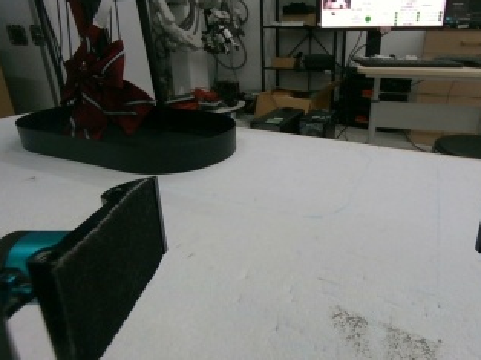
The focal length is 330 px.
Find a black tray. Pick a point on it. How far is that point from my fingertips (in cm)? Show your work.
Where the fingertips would meet: pixel (310, 195), depth ~ 11.2 cm
Black tray: pixel (186, 152), depth ~ 33.6 cm
Ahead = object depth - fingertip depth = 33.6 - 11.2 = 22.4 cm
Right of the fingertips ~ -10.8 cm
Down from the fingertips ~ -3.0 cm
Straight-line distance = sqrt(ahead**2 + right**2 + down**2) = sqrt(22.4**2 + (-10.8)**2 + (-3.0)**2) = 25.0 cm
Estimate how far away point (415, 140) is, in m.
2.634
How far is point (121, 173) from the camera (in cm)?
33.8
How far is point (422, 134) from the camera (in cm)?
266.3
